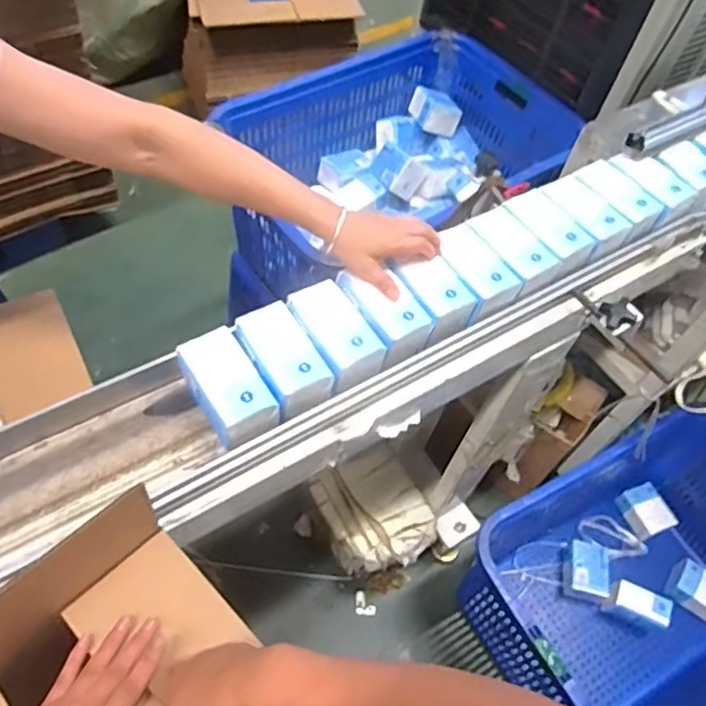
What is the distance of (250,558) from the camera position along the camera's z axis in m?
1.549

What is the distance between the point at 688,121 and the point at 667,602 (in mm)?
1106

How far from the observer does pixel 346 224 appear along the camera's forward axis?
0.757 metres

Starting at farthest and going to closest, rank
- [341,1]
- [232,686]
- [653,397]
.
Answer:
[341,1], [653,397], [232,686]

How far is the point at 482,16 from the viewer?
5.158 ft

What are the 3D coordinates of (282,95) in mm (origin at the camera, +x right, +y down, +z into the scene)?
(-157, -565, 1390)

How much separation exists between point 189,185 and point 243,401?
0.259 meters

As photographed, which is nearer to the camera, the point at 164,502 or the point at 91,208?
the point at 164,502

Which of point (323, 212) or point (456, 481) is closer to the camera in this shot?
point (323, 212)

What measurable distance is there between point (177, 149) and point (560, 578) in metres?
1.398

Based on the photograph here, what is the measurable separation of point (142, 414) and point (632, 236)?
71.3 cm

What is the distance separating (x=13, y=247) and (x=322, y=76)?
108.0 centimetres

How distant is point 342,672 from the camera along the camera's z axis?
43.7 cm

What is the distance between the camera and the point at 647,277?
1.001 metres

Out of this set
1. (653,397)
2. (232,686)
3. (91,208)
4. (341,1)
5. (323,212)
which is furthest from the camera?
(341,1)

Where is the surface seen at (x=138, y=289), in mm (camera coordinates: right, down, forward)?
(-744, -220, 2152)

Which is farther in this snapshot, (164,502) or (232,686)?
(164,502)

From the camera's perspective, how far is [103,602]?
0.602m

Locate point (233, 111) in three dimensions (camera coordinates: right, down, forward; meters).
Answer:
(-0.256, -0.513, 1.338)

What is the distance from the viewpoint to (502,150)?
158.5 cm

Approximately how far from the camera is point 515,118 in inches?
60.86

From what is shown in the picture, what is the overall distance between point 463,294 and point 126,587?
1.661 feet

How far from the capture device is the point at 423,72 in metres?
1.615
